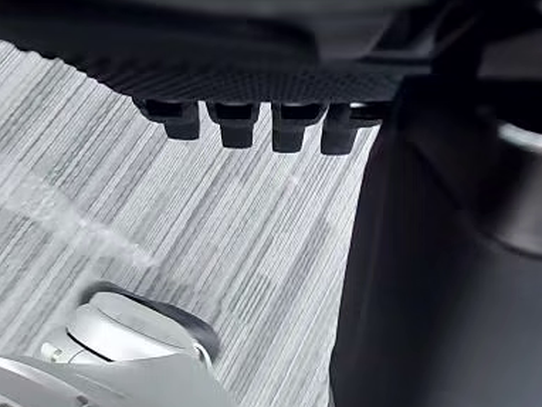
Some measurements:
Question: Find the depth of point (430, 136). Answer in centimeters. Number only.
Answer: 4.7

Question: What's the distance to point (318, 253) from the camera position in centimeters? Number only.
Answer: 68.1

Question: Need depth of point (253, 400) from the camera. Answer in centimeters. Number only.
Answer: 61.0

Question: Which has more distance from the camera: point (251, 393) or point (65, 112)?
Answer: point (251, 393)

